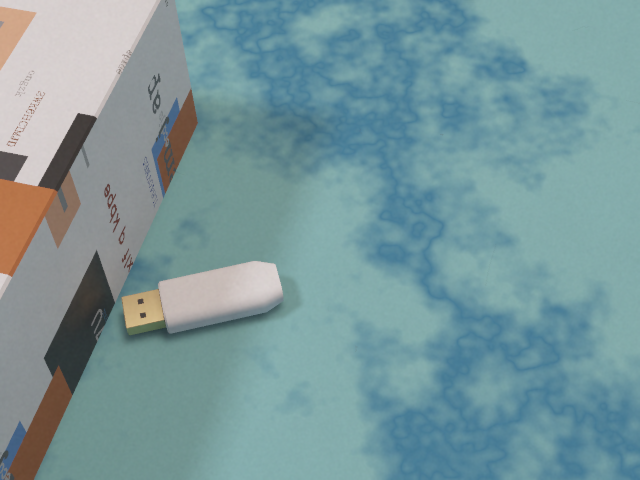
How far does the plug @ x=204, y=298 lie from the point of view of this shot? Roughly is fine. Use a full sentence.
From the lens, the plug @ x=204, y=298 is about 13 inches away.
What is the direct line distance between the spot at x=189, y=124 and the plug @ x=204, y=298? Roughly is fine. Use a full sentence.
The Euclidean distance from the spot at x=189, y=124 to the plug @ x=204, y=298 measures 3 inches.
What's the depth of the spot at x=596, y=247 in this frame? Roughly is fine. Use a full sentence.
The spot at x=596, y=247 has a depth from the camera of 14 inches.
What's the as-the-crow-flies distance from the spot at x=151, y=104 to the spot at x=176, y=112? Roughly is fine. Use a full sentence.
Measured point to point, the spot at x=151, y=104 and the spot at x=176, y=112 are 1 inch apart.
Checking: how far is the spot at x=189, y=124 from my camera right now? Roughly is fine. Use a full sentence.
Measured from the camera, the spot at x=189, y=124 is 15 inches away.
